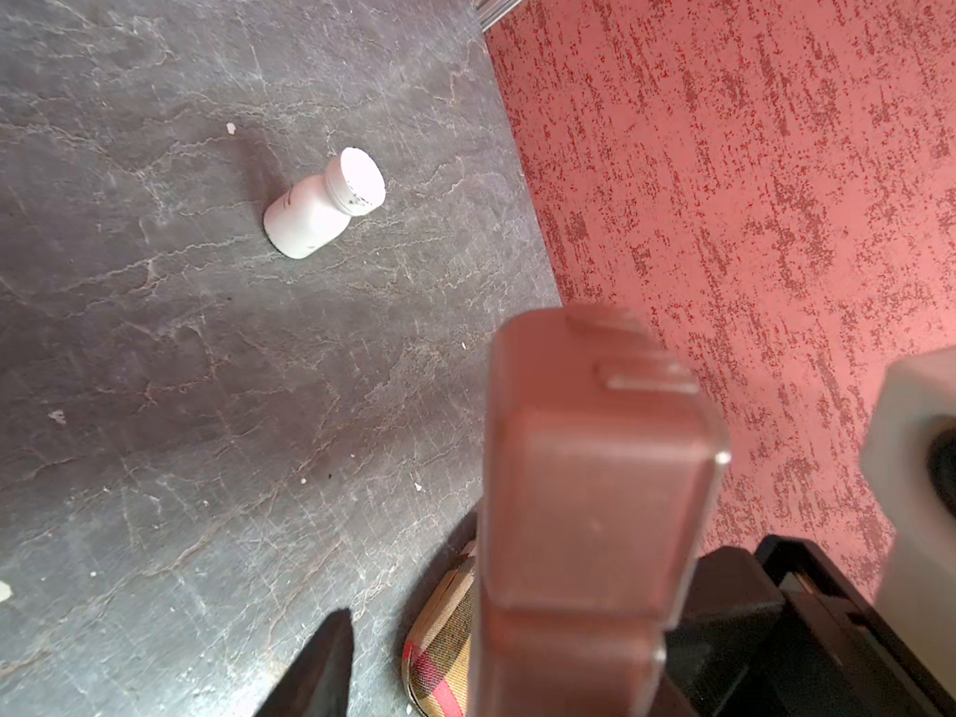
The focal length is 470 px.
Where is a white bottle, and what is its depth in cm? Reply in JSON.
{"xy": [308, 214], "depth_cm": 26.1}
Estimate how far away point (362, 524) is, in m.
0.289
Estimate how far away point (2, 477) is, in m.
0.166
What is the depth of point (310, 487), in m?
0.265
